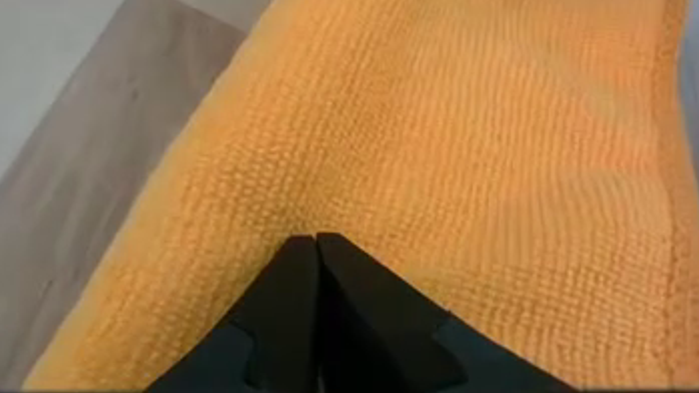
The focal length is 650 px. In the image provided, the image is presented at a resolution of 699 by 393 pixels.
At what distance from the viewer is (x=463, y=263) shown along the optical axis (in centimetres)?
12.6

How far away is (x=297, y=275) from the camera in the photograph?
0.288ft

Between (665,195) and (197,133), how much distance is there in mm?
112

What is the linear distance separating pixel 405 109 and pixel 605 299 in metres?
0.05

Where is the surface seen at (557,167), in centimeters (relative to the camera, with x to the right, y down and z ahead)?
(4.5, -0.7, 15.0)

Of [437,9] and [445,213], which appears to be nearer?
[445,213]

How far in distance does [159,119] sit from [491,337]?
0.236 ft

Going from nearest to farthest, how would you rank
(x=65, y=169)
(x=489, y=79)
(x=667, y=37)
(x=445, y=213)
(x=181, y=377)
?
(x=181, y=377) < (x=65, y=169) < (x=445, y=213) < (x=489, y=79) < (x=667, y=37)

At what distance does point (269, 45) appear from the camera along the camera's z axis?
0.12 meters

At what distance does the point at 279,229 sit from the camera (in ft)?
0.35

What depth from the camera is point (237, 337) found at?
69 millimetres

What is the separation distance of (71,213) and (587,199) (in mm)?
106

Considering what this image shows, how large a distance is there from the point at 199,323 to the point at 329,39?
0.202 ft

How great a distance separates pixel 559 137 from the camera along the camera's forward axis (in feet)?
0.51

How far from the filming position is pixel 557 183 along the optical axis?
0.15 meters

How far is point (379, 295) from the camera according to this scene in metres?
0.08

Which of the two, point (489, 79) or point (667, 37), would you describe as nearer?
point (489, 79)

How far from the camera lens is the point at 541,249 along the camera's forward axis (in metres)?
0.13

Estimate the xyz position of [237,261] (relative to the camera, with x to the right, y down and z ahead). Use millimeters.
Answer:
(-18, 10, 102)

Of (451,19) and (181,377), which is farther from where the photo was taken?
(451,19)

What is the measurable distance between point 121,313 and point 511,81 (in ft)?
0.35

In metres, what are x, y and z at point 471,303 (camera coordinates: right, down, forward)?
(0.021, 0.019, 0.122)

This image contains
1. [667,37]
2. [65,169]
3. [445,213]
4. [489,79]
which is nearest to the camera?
[65,169]
